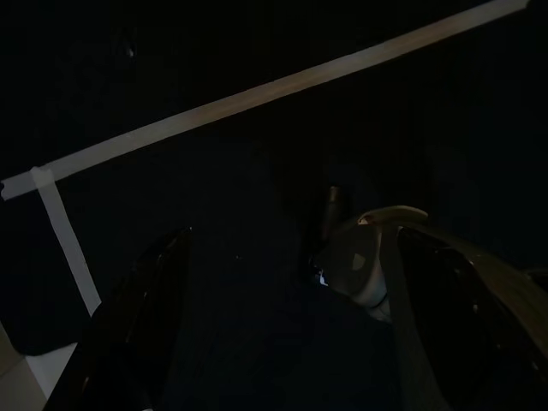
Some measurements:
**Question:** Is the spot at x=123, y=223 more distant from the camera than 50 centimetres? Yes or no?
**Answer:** Yes

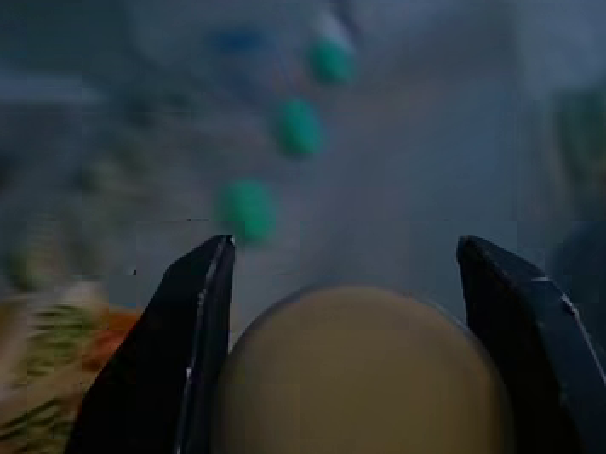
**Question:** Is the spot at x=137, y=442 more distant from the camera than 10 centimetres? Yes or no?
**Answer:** No

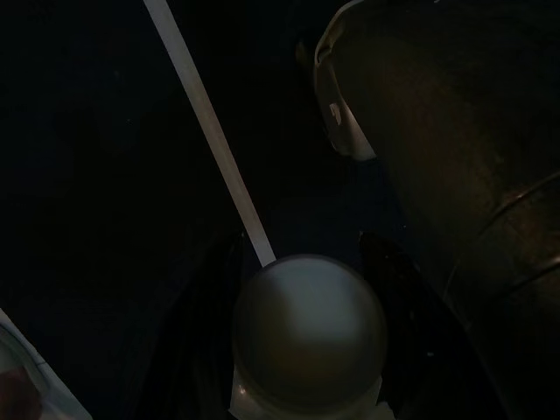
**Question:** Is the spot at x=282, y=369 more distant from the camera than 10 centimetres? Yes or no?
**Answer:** No

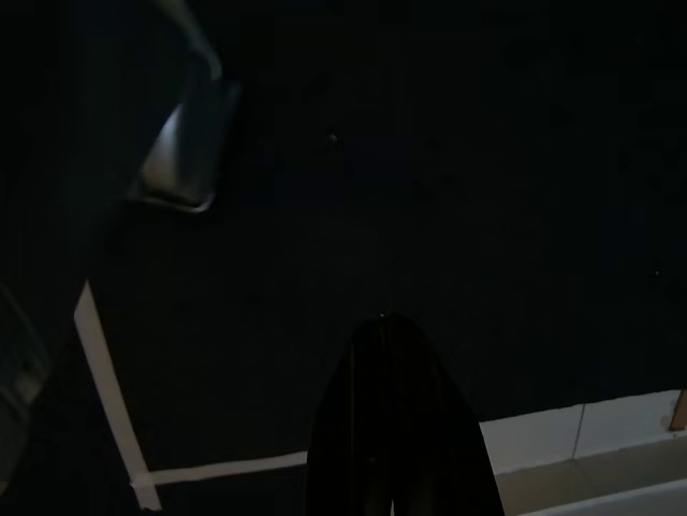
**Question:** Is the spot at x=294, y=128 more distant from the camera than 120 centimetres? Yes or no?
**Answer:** No

